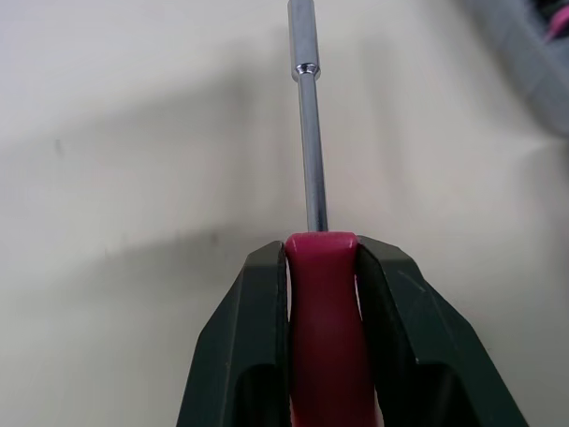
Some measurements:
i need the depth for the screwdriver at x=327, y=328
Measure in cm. 8.2 cm.
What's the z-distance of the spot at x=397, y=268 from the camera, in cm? 7.5 cm.
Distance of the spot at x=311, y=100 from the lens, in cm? 11.0 cm.
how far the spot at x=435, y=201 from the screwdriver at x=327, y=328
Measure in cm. 6.8 cm.
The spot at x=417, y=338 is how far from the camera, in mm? 60 mm.
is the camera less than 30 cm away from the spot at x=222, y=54 Yes.
